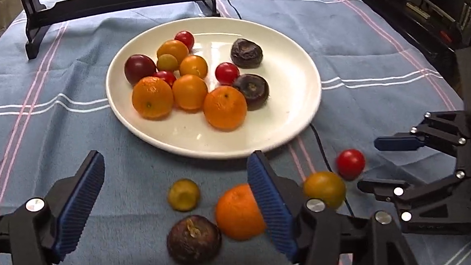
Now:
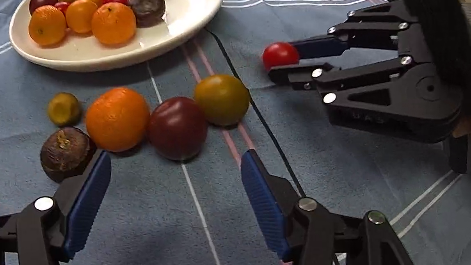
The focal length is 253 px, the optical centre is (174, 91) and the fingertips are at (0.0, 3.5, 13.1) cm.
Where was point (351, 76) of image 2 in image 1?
[422, 193]
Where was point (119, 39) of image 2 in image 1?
[232, 125]
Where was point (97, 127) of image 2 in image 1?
[229, 221]
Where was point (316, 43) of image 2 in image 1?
[401, 141]
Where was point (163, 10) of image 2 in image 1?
[267, 95]
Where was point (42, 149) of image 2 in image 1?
[170, 237]
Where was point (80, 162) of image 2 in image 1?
[213, 252]
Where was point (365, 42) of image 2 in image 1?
[435, 144]
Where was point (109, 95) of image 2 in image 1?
[242, 193]
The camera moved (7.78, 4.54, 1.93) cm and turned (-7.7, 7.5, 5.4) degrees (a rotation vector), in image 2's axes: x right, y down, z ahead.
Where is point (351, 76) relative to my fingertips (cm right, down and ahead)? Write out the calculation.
Same point in image 1: (422, 193)
Lens distortion: too large to triangulate
Depth ~ 12.2 cm
Right of the camera ~ 10.4 cm
Down from the camera ~ -0.9 cm
From the fingertips = (right, down, depth) - fingertips = (10.4, -0.9, 12.2) - (0.0, 3.5, 13.1) = (10.4, -4.4, -0.9) cm
Would the fingertips close on that exact spot? no
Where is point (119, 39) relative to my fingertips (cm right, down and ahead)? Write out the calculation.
Same point in image 1: (232, 125)
Lens distortion: small
With the camera's turn undone = (232, 125) rotated by (7.7, -7.5, -5.4) degrees = (199, 87)
Shift in x = 199 - 119 = 80 px
Pixels from centre = 199 - 174 = 25 px
Depth = (focal length * move right - pixels from centre * move ahead) / shift = (253 * 7.78 - 25 * 1.93) / 80 = (1968.34 - 48.25) / 80 = 1920.09 / 80 = 24.0 cm
Right of the camera ~ -5.4 cm
Down from the camera ~ -5.1 cm
From the fingertips = (right, down, depth) - fingertips = (-5.4, -5.1, 24.0) - (0.0, 3.5, 13.1) = (-5.4, -8.6, 10.9) cm
Would the fingertips close on that exact spot? no
